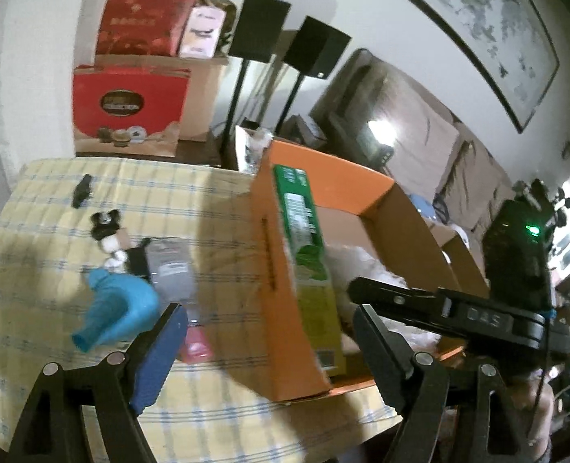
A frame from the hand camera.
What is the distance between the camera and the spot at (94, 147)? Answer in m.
0.505 m
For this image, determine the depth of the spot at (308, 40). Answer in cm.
69.8 cm
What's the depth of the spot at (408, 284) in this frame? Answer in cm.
36.0 cm
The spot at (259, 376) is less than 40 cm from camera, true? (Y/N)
Y
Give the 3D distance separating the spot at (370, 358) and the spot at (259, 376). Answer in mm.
158 mm
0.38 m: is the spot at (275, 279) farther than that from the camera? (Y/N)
N
